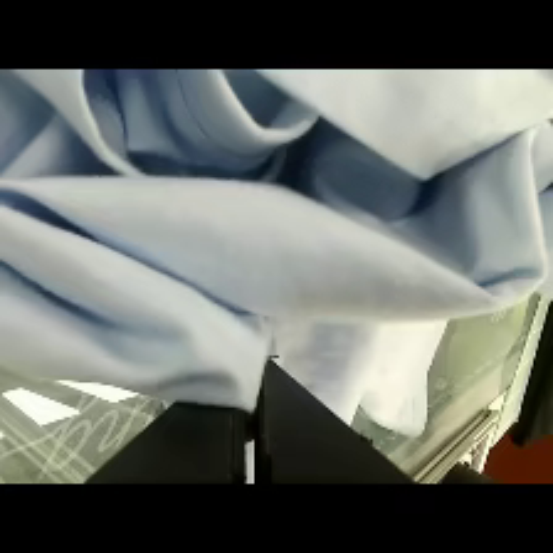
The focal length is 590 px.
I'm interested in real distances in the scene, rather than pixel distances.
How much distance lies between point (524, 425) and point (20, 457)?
2.966 feet

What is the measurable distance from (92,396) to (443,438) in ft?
1.540

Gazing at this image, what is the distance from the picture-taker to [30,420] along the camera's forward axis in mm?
184

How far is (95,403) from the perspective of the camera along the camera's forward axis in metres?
0.204

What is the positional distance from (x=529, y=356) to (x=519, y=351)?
0.078m

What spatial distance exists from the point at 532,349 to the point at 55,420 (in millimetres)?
770

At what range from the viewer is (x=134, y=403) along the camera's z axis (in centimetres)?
21.9

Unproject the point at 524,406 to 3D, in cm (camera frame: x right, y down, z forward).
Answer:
(41.2, 18.6, 91.5)

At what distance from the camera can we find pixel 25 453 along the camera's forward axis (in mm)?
186

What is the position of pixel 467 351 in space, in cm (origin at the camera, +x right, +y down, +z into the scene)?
(19.7, 6.2, 55.6)

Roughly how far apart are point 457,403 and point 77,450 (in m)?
0.469

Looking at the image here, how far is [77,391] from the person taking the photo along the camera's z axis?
0.195 metres

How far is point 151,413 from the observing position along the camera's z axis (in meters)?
0.229

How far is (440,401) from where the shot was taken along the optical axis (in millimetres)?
535

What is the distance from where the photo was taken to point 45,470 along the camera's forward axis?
194 millimetres

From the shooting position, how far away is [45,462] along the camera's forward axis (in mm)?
194

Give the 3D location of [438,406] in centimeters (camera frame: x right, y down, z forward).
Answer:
(16.3, 10.8, 53.5)
